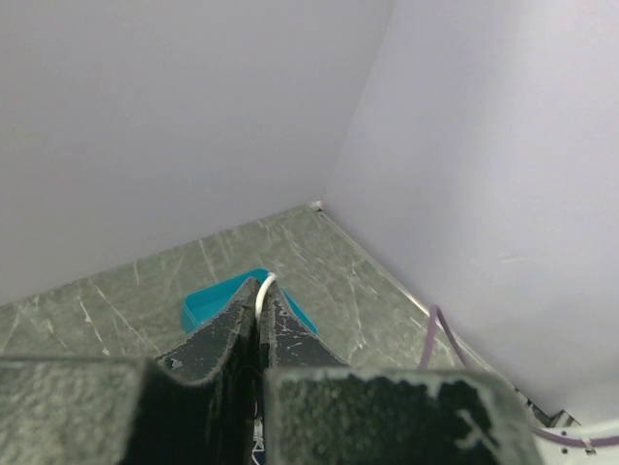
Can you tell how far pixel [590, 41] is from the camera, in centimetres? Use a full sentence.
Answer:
Along the camera's viewing axis, pixel [590, 41] is 64.3cm out.
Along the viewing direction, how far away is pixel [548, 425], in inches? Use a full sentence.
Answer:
From the lens, pixel [548, 425] is about 32.2in away.
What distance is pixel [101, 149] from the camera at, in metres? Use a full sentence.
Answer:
The camera sees pixel [101, 149] at a depth of 0.617m.
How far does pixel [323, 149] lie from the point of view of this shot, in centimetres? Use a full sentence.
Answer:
Pixel [323, 149] lies at roughly 100.9cm from the camera.
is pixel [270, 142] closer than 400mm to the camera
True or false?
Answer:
false
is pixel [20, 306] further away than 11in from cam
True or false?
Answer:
true
